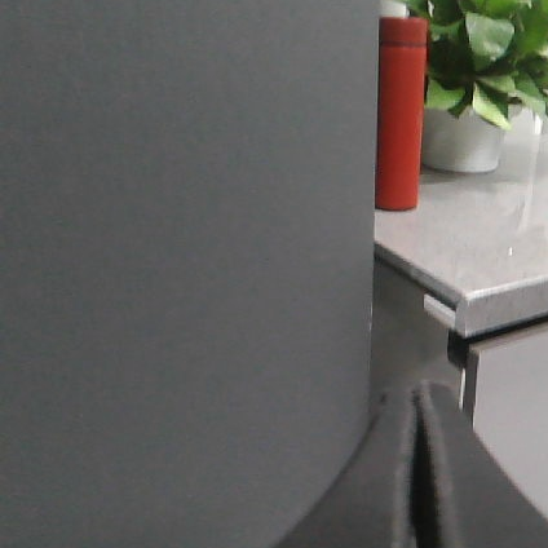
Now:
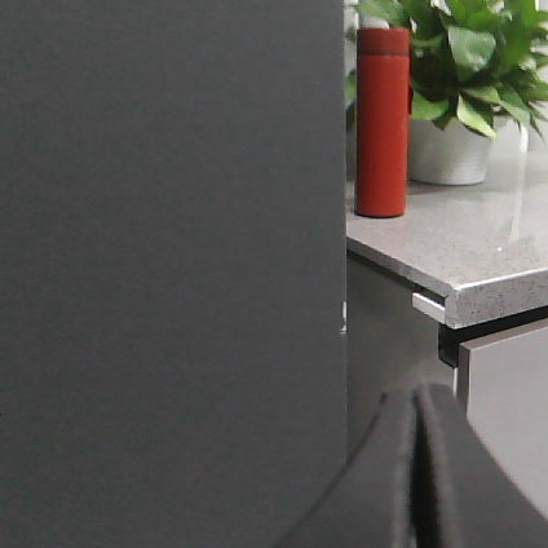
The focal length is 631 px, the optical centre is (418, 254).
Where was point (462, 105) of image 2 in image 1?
[477, 94]
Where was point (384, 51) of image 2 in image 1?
[402, 42]
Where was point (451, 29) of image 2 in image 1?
[469, 15]
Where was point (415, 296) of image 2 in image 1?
[426, 299]
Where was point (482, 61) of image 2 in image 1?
[500, 50]
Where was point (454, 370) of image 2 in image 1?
[462, 371]
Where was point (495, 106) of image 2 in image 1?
[511, 94]
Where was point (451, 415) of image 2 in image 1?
on the gripper
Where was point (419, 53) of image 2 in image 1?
[436, 38]
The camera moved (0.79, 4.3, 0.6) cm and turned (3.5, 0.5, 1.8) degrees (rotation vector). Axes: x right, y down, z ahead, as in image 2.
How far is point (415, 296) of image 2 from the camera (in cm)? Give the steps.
Same point in image 1: (426, 299)
Lens distortion: small
Corrected for the turn = (426, 299) rotated by (-3.5, -0.5, -1.8) degrees = (423, 338)
Disparity in y = 338 - 296 = 42 px
Pixels from centre = 338 - 254 = 84 px
Depth = (focal length * move down - pixels from centre * move ahead) / disparity = (631 * 4.3 - 84 * 0.6) / 42 = (2713.3 - 50.4) / 42 = 2662.9 / 42 = 63.4 cm
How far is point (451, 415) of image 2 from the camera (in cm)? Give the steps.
Same point in image 1: it moves with the camera, so can't triangulate
Depth ~ 10.0 cm
